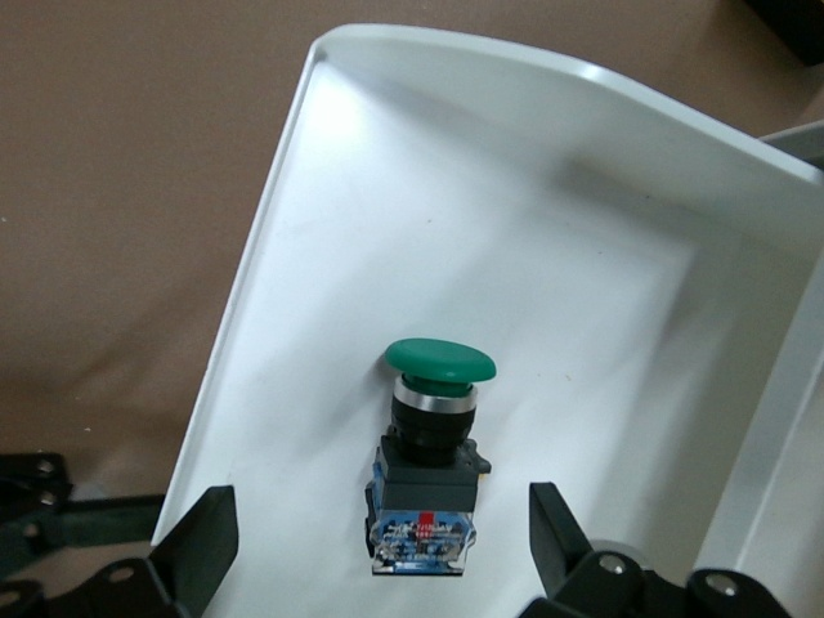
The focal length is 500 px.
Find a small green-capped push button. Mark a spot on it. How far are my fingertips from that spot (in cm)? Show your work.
Where the fingertips would meet: pixel (382, 492), depth ≈ 16.4 cm
Small green-capped push button: pixel (439, 367), depth ≈ 15.3 cm
Forward = object depth - fingertip depth = 15.3 - 16.4 = -1.1 cm
Right of the fingertips ≈ 1.8 cm
Down from the fingertips ≈ -4.2 cm
Distance = √(forward² + right² + down²) = √((-1.1)² + 1.8² + (-4.2)²) = 4.7 cm
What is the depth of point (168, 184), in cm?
24.3
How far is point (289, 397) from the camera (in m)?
0.170
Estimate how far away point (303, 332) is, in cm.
16.9
